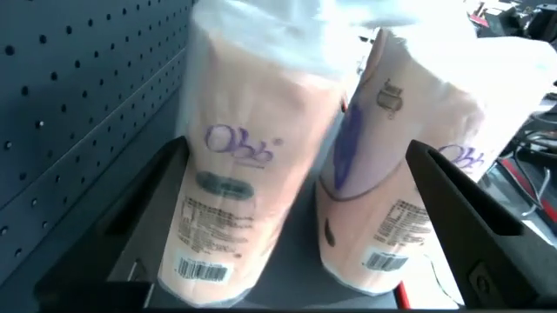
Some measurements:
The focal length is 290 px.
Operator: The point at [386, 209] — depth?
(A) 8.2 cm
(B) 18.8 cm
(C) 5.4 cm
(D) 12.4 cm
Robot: (B) 18.8 cm
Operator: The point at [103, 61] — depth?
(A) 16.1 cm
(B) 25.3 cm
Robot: (B) 25.3 cm
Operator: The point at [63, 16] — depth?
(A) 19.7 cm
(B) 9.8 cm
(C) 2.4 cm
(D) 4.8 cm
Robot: (A) 19.7 cm
